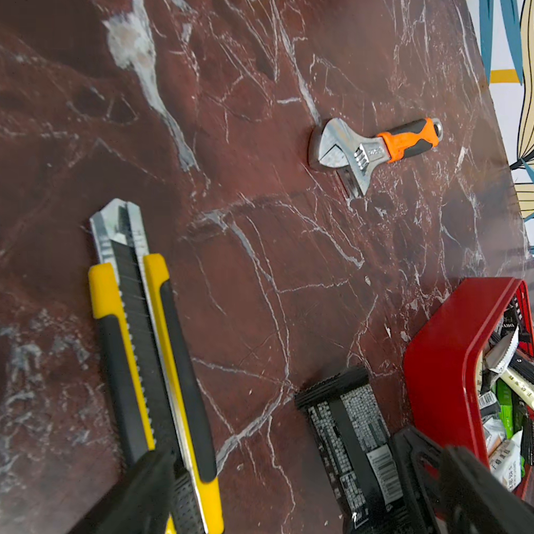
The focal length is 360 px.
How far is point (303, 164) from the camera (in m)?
0.23
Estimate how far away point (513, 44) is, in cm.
48.4
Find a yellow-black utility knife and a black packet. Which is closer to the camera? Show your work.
Yellow-black utility knife: at (159, 409), depth ≈ 14.8 cm
Black packet: at (339, 405), depth ≈ 21.5 cm
Depths: 14.8 < 21.5
Closer: yellow-black utility knife
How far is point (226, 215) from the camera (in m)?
0.19
